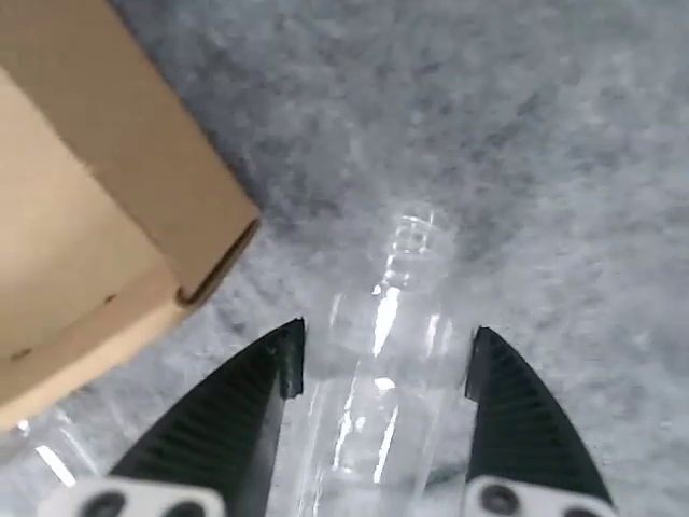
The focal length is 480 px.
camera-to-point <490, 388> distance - 105 millimetres
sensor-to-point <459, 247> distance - 141 millimetres
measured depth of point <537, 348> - 152 millimetres
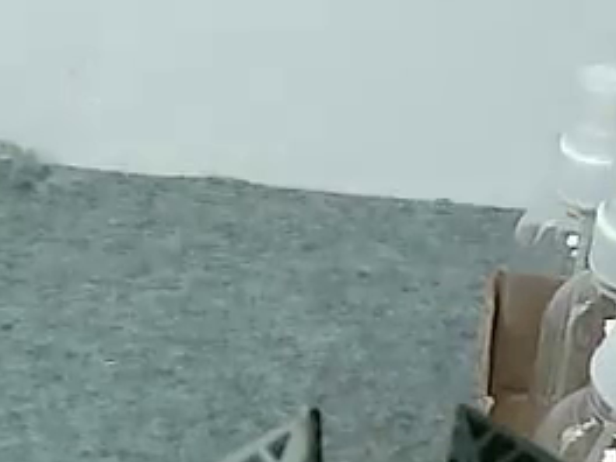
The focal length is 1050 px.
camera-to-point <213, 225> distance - 469 millimetres
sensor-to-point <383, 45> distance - 465 millimetres
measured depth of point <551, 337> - 308 millimetres
